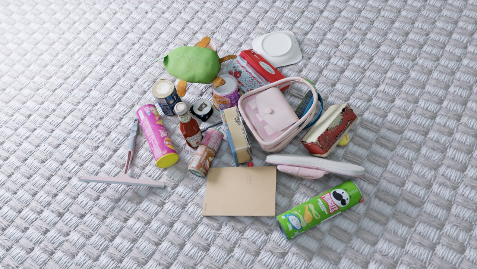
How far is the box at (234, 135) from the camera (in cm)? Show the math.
Edges: (229, 107), (245, 162)
Real size parallel to the image plane ≈ 17.4 cm
Size in the image = √((245 - 229)² + (162 - 107)²) = 57 px
Focal length ≈ 340 px
Distance = focal length × real size / size in the image = 340 × 17.4 / 57 = 103.8 cm
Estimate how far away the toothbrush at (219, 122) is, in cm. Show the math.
Edges: (201, 132), (239, 113)
Real size parallel to the image plane ≈ 14.0 cm
Size in the image = √((239 - 201)² + (132 - 113)²) = 42 px
Distance = focal length × real size / size in the image = 340 × 14.0 / 42 = 113.3 cm
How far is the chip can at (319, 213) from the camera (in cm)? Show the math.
Edges: (280, 230), (360, 189)
Real size parallel to the image plane ≈ 24.0 cm
Size in the image = √((360 - 280)² + (230 - 189)²) = 90 px
Distance = focal length × real size / size in the image = 340 × 24.0 / 90 = 90.7 cm
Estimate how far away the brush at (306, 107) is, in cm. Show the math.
Edges: (322, 98), (303, 129)
Real size parallel to the image plane ≈ 11.3 cm
Size in the image = √((322 - 303)² + (129 - 98)²) = 36 px
Distance = focal length × real size / size in the image = 340 × 11.3 / 36 = 106.7 cm
